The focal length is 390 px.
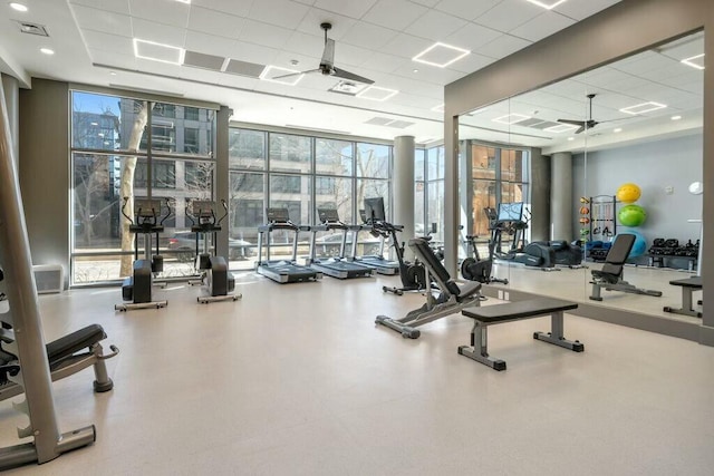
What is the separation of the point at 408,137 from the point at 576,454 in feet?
33.7

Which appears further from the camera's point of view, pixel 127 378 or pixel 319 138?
pixel 319 138

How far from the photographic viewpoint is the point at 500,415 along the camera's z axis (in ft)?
8.12

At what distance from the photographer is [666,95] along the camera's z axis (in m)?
5.93

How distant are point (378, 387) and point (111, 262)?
23.0ft

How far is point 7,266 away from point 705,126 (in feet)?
18.7

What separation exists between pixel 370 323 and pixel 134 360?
250 centimetres

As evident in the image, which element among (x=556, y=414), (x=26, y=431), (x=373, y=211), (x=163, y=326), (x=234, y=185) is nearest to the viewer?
(x=26, y=431)

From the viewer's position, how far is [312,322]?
4.79 m

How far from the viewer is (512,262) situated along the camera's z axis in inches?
316

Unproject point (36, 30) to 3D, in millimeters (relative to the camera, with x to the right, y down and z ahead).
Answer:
(-4193, -2713, 5113)

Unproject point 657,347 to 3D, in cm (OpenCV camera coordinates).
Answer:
(296, 108, 386)

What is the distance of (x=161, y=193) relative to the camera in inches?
324

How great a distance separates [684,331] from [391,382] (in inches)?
132

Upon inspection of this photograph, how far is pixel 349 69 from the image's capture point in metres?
6.80

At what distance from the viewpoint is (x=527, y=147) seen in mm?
8430

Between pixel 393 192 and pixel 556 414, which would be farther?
pixel 393 192

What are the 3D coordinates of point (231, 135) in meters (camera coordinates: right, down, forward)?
(-3.25, -2.66, 10.12)

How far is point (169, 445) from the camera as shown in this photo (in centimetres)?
214

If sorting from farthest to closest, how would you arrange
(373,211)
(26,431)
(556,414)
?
(373,211), (556,414), (26,431)

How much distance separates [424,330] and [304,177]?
24.4 feet

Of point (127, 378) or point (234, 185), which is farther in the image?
point (234, 185)

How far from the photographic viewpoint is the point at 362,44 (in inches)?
226
